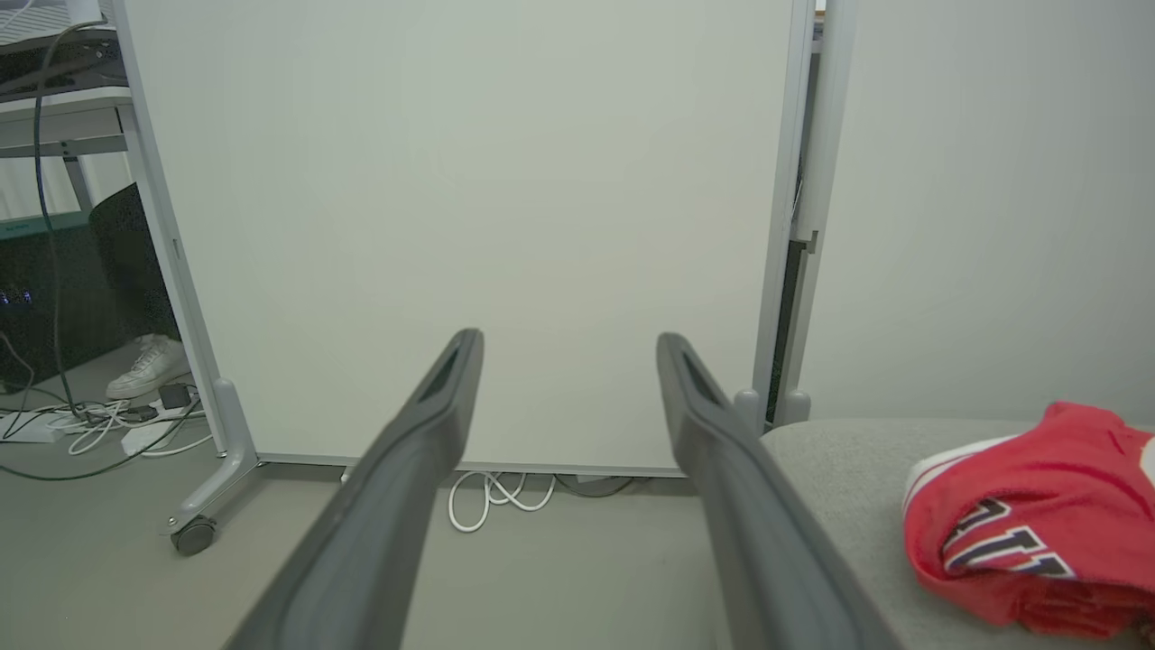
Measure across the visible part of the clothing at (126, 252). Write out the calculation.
Real size ≈ 41.9 cm
Endpoints: (110, 196), (150, 334)
Apparent size = √((150 - 110)² + (334 - 196)²) = 144 px
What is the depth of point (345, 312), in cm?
74.7
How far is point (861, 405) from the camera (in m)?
0.723
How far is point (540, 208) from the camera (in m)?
0.657
